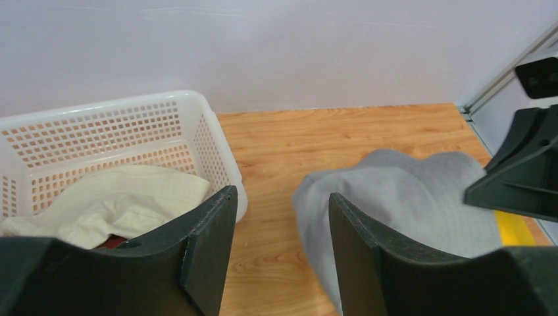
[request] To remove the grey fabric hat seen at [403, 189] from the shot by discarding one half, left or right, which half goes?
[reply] right
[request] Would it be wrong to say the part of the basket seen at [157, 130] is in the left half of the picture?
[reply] no
